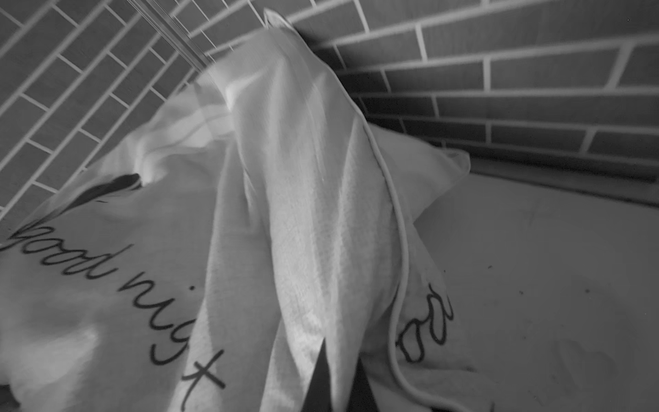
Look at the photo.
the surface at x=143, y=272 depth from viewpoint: 15.7 cm
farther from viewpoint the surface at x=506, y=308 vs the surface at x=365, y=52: the surface at x=365, y=52
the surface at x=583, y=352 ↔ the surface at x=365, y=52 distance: 36.0 cm
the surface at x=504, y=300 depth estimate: 24.2 cm
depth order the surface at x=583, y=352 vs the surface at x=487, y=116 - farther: the surface at x=487, y=116
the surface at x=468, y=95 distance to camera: 26.6 cm
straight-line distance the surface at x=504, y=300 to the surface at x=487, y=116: 19.6 cm
